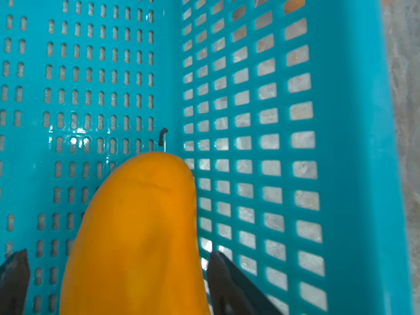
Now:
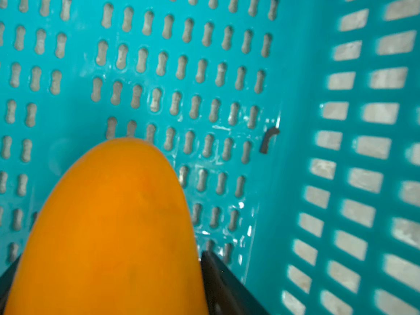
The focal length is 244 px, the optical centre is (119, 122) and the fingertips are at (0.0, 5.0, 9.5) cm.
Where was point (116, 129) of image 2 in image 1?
[62, 144]
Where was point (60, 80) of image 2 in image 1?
[20, 117]
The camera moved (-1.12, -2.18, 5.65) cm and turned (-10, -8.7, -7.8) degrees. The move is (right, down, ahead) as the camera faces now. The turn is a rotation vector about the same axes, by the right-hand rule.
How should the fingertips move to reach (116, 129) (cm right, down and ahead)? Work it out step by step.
Match in image 1: (62, 144)
Lens distortion: small
Without the rotation = (62, 144) rotated by (10, 8.7, 7.8) degrees = (100, 96)
Shift in y = 96 - 129 = -33 px
Pixels from centre = 96 - 122 = -26 px
Depth = (focal length · move down - pixels from centre · move ahead) / shift = (244 · (-2.18) - (-26) · 5.65) / (-33) = (-531.92 - (-146.9)) / (-33) = -385.02 / (-33) = 11.7 cm
Right of the camera = (x - centre x) · depth / focal length = (116 - 119) · 11.7 / 244 = -0.1 cm
Down from the camera = (y - centre y) · depth / focal length = (129 - 122) · 11.7 / 244 = 0.3 cm
From the fingertips = (right, down, depth) - fingertips = (-0.1, 0.3, 11.7) - (0.0, 5.0, 9.5) = (-0.1, -4.7, 2.2) cm
Between the fingers? no
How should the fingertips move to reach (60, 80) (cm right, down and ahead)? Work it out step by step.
Match in image 1: (20, 117)
Lens distortion: small, but non-square pixels can throw off triangulation
Depth by eye ≈ 11.2 cm
Right of the camera = (x - centre x) · depth / focal length = (60 - 119) · 11.2 / 244 = -2.7 cm
Down from the camera = (y - centre y) · depth / focal length = (80 - 122) · 11.2 / 244 = -1.9 cm
From the fingertips = (right, down, depth) - fingertips = (-2.7, -1.9, 11.2) - (0.0, 5.0, 9.5) = (-2.7, -6.9, 1.7) cm
Between the fingers? no
